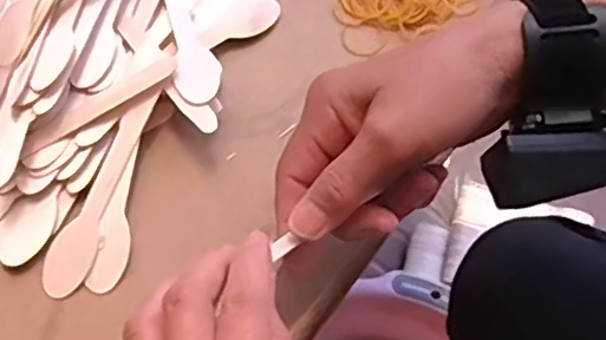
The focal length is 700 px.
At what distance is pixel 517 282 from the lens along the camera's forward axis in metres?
0.463

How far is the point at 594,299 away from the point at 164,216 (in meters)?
0.275

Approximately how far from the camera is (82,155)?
41.7 cm

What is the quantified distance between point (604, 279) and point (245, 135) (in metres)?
0.247

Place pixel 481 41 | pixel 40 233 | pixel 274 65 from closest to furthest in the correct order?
pixel 481 41
pixel 40 233
pixel 274 65

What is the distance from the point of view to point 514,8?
31.2 centimetres

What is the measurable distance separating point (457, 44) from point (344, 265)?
0.142 meters

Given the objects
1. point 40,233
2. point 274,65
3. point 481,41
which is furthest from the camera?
point 274,65

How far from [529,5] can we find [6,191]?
1.012 ft

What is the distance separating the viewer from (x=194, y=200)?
0.428 meters

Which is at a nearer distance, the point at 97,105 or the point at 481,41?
the point at 481,41

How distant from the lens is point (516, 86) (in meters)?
0.314

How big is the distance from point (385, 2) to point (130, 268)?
0.816 feet

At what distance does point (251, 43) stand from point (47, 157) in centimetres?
15.6

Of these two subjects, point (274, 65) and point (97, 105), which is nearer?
point (97, 105)

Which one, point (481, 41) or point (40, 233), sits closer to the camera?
point (481, 41)

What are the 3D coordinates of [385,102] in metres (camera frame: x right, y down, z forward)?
(0.036, -0.030, 0.309)

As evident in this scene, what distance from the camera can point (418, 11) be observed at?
18.97 inches

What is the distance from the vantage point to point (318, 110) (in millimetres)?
332

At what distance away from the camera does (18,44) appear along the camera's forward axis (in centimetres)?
42.0

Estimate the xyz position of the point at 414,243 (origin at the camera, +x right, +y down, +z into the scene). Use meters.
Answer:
(0.135, 0.089, 0.878)

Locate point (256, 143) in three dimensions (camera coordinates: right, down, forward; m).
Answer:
(-0.030, -0.017, 0.442)

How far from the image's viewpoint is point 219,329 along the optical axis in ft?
0.933
